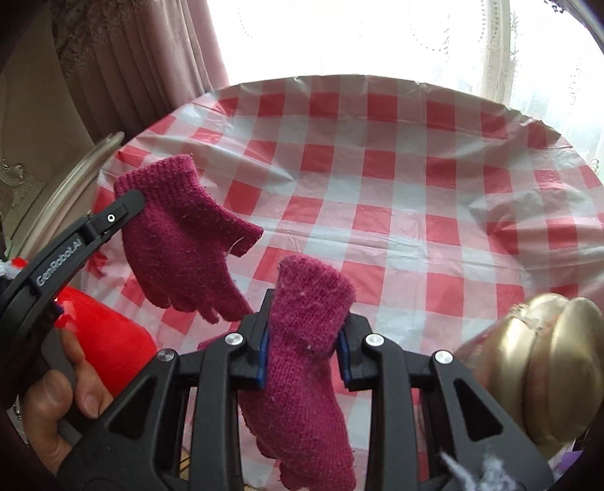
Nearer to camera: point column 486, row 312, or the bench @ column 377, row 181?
point column 486, row 312
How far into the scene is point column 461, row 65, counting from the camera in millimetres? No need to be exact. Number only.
287
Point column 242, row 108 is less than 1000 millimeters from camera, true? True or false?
true
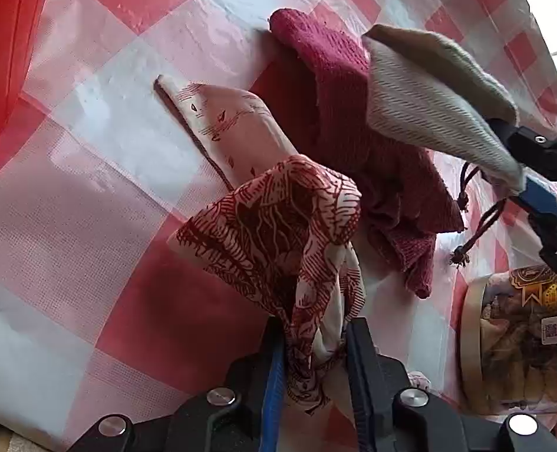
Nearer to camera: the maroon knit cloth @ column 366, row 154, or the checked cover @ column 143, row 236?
checked cover
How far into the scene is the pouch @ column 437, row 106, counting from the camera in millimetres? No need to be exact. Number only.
136
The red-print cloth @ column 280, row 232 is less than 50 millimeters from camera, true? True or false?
false
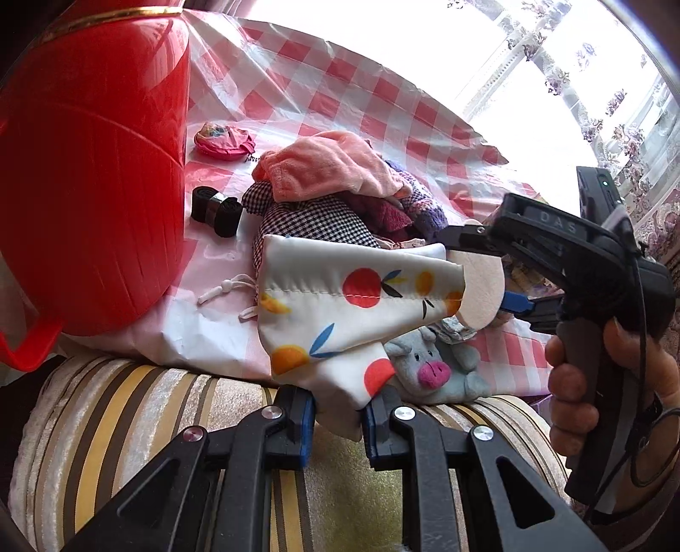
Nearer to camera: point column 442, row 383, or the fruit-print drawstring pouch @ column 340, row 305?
fruit-print drawstring pouch @ column 340, row 305
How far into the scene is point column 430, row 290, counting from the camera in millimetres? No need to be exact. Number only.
102
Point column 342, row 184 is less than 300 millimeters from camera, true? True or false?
true
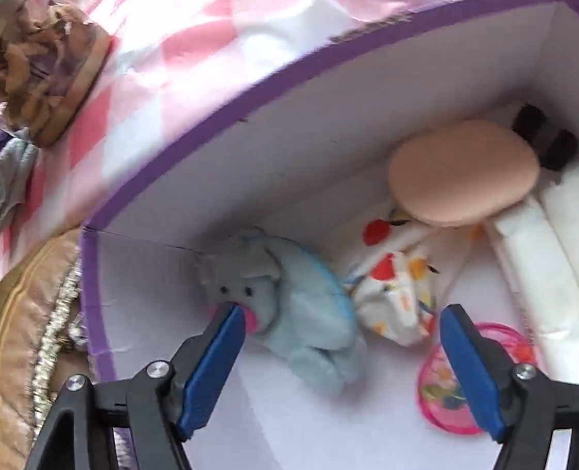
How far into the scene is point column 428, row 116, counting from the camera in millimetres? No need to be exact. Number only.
174
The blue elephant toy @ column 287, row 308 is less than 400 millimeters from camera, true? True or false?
true
